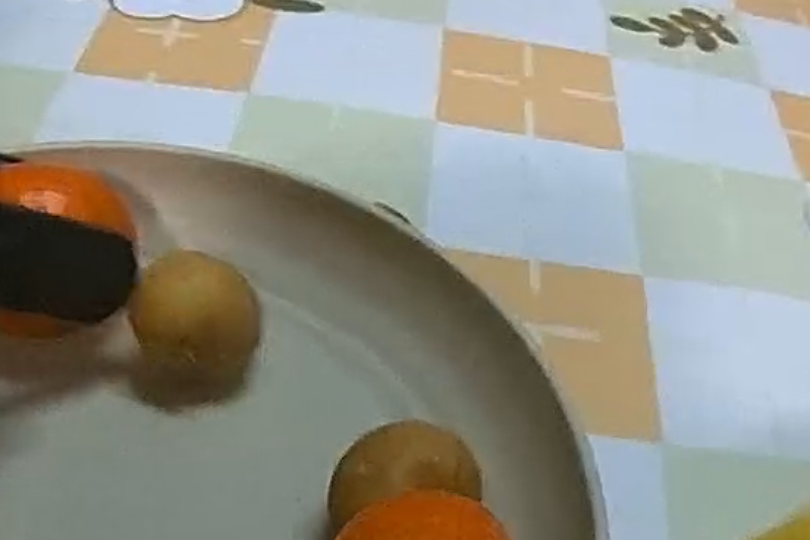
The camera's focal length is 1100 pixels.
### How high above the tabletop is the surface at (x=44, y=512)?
Approximately 0.000m

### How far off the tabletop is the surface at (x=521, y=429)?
Approximately 0.022m

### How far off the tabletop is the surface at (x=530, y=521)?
Approximately 0.019m

